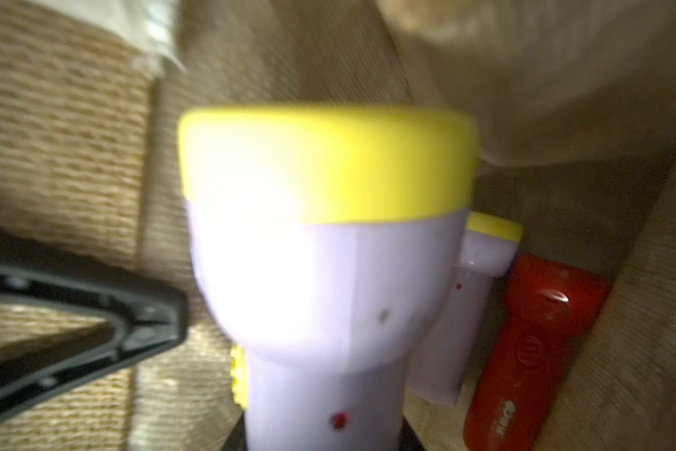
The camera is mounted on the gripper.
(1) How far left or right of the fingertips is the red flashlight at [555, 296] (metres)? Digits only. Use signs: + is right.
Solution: 0.126
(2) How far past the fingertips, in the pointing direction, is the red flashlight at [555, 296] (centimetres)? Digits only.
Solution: 7.4
